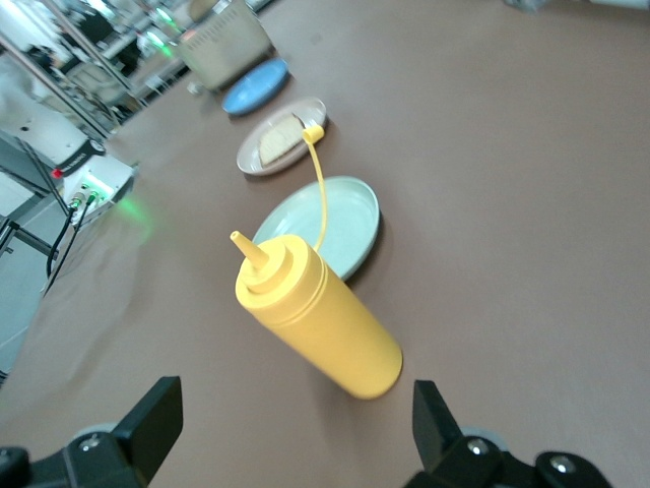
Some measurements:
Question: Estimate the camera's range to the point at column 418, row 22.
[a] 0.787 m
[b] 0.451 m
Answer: a

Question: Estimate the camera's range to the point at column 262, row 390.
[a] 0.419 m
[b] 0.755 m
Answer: a

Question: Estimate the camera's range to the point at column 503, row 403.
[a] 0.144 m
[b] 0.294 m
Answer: b

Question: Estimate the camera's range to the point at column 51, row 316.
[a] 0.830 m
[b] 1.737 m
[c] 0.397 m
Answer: a

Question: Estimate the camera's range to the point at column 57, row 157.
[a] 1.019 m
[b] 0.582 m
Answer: a

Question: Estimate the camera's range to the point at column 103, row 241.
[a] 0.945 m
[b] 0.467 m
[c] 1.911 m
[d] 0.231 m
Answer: a

